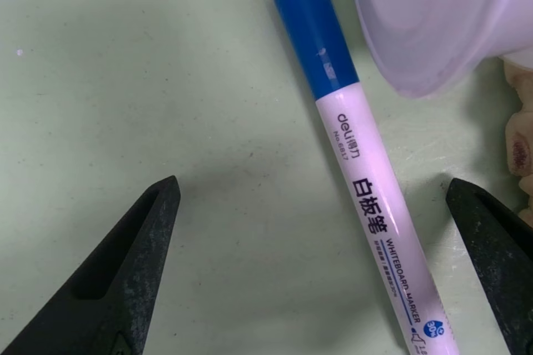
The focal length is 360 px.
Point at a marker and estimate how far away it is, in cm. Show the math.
Location: (378, 205)
Endpoints: (350, 195), (395, 177)
Apparent size = sqrt((395 - 350)^2 + (195 - 177)^2) = 48 px
Real size ≈ 1.5 cm
Depth = focal length * real size / apparent size = 360 * 1.5 / 48 = 11.2 cm
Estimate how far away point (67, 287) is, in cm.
7.6
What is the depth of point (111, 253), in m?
0.087
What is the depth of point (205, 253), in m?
0.134
